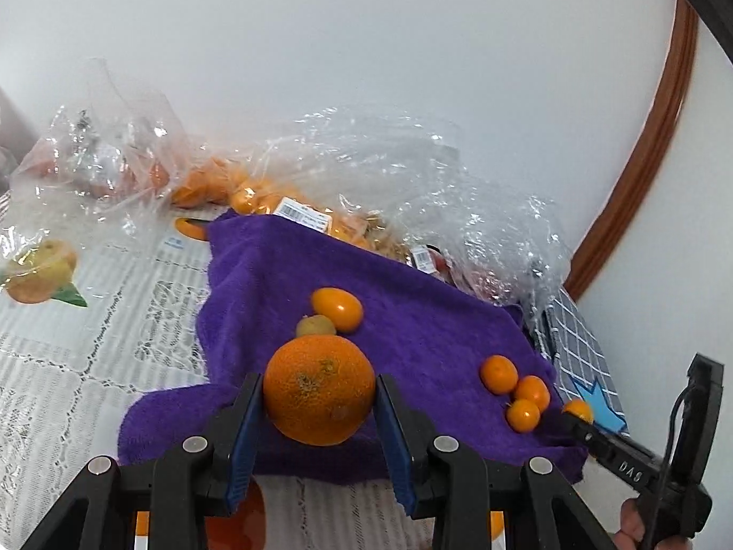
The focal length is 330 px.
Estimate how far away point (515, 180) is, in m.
0.47
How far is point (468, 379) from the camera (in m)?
0.28
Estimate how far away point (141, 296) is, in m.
0.20
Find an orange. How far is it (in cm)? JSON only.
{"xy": [317, 381], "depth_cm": 10.5}
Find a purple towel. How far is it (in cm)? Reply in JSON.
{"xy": [426, 333], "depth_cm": 31.5}
